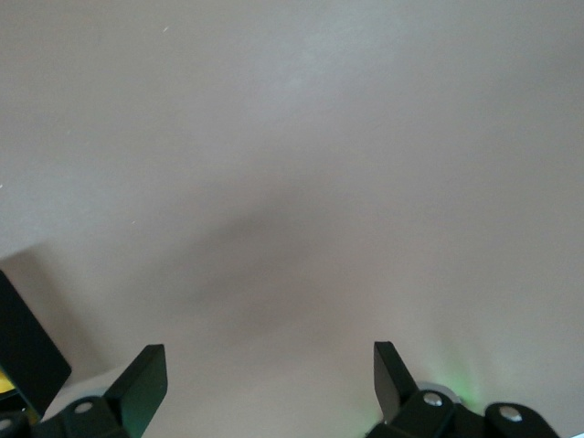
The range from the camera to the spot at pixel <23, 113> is 499 millimeters.
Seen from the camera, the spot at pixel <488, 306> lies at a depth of 604 millimeters.
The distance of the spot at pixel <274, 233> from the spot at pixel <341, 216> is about 108 millimeters.
